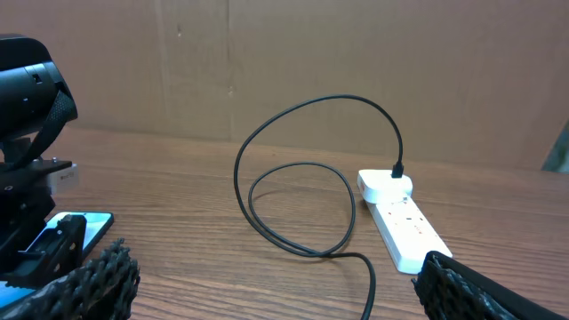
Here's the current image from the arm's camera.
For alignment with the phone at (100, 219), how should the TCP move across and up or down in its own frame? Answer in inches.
9.3 in to the left, 6.0 in down.
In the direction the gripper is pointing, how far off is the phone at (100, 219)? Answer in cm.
About 23.1 cm.
